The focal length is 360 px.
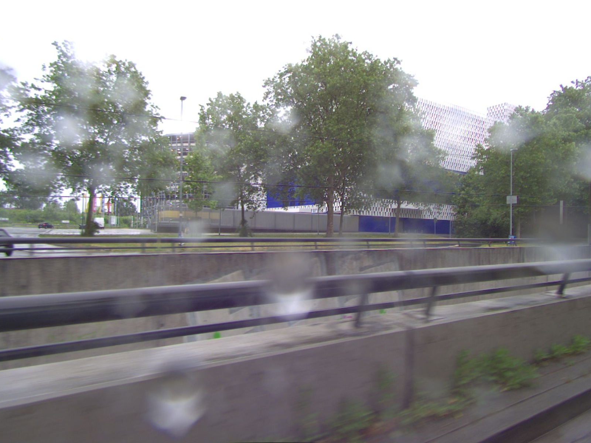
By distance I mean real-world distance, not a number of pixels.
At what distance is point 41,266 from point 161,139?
28.7 meters

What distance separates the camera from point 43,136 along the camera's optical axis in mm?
27928

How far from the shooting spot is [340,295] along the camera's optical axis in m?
12.6

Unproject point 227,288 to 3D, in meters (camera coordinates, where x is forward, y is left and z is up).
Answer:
(10.29, 1.95, -1.84)

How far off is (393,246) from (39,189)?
2796cm

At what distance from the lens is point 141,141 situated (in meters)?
32.5

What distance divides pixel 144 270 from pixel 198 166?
77.8ft

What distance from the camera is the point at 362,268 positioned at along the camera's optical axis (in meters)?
13.3

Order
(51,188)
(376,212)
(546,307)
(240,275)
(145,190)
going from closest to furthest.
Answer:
1. (546,307)
2. (240,275)
3. (51,188)
4. (145,190)
5. (376,212)

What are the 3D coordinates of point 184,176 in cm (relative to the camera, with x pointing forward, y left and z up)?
(2963, 920, 359)

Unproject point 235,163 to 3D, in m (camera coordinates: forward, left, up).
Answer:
(41.59, 6.93, 6.40)

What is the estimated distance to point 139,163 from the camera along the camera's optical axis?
29472mm

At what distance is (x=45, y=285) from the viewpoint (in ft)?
25.6

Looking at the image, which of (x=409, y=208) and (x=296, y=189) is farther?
(x=409, y=208)

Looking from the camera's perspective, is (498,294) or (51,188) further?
(51,188)

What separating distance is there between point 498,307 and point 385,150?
2373 centimetres

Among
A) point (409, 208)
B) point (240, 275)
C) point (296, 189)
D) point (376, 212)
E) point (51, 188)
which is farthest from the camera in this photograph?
point (409, 208)

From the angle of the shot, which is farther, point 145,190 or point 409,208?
point 409,208

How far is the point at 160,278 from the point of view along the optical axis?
923cm

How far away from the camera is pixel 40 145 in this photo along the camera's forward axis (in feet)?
93.5

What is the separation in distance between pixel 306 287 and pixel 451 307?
7792mm

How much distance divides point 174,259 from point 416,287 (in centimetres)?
982

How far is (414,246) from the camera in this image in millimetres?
14821
